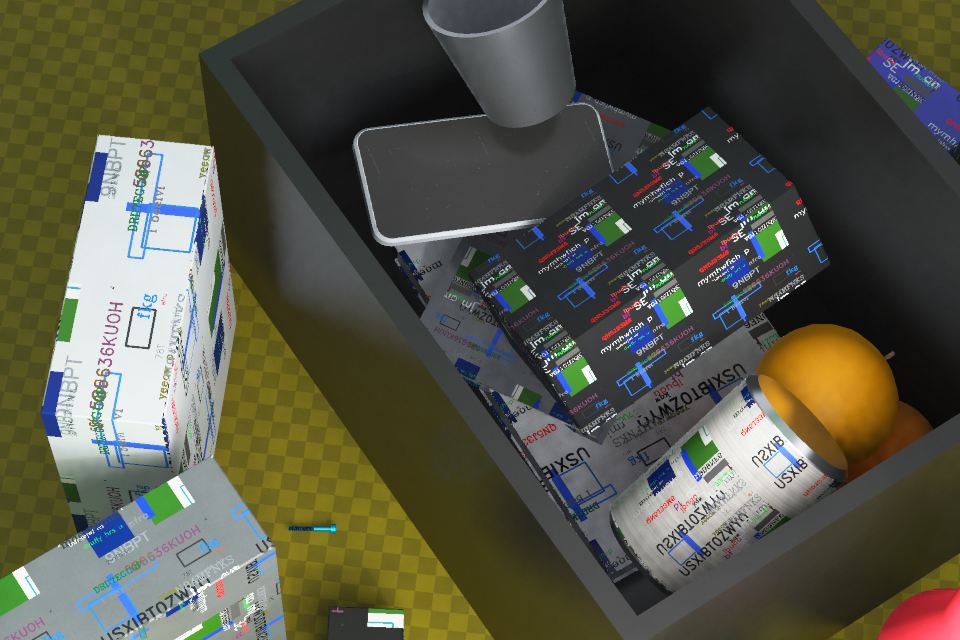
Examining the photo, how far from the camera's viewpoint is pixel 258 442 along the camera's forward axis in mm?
1428

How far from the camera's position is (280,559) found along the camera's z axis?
4.573 ft

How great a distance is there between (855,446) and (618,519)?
13.9cm

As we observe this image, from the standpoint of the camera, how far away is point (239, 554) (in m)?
1.198

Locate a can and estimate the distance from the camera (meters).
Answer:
(726, 484), 1.235 meters

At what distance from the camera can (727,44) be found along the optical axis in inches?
55.62

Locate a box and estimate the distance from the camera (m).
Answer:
(650, 268), 1.275 m

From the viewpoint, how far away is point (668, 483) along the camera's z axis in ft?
4.110

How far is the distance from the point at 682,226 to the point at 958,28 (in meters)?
0.385

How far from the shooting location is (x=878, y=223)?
1359 mm

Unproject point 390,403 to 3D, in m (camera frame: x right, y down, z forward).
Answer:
(-0.048, 0.045, 1.309)

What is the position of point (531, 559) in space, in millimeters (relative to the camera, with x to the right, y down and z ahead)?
(26, 120, 1216)

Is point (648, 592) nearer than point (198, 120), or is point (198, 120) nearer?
point (648, 592)

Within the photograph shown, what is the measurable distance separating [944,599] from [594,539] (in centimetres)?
28.1

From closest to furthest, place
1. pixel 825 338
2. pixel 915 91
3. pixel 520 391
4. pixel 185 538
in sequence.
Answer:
pixel 185 538 < pixel 825 338 < pixel 520 391 < pixel 915 91

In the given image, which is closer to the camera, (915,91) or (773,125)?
(773,125)

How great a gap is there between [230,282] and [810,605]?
388 mm

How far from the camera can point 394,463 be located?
1.371 meters

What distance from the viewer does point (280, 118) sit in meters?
1.369
